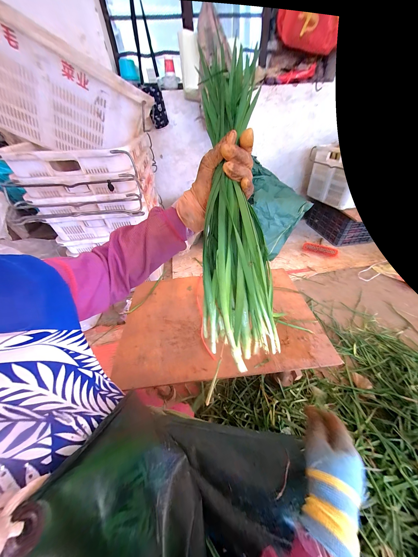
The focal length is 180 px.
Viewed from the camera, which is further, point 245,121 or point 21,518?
point 245,121

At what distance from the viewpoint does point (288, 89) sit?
3.721 feet

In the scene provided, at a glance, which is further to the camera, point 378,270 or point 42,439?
point 378,270

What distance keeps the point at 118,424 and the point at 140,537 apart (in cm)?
10.1

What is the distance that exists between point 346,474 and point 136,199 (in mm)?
877

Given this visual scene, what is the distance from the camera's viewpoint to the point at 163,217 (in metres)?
0.287

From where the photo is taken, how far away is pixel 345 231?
1.260 meters

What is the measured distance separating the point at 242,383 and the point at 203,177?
726 millimetres

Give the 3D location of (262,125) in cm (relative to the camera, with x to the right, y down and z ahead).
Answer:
(36.6, -104.1, 119.9)

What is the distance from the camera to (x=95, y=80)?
0.570 m

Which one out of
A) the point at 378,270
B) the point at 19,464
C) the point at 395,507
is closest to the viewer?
the point at 19,464

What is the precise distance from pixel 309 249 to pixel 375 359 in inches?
31.09

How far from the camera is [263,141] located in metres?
1.263

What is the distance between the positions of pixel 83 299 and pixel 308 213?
183.6cm

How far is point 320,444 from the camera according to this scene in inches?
9.67

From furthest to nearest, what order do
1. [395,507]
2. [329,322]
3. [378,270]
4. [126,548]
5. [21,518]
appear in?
[378,270] > [329,322] > [395,507] > [126,548] > [21,518]

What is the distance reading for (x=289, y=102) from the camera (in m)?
1.154

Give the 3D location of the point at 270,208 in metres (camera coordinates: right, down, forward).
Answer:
(0.398, -0.455, 1.150)

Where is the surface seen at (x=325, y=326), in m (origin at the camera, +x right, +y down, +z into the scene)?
(0.579, 0.238, 0.876)

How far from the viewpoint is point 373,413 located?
60.1 cm

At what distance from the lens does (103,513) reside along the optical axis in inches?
6.24

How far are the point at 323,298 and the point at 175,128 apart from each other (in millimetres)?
1399

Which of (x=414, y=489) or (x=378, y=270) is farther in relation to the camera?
(x=378, y=270)
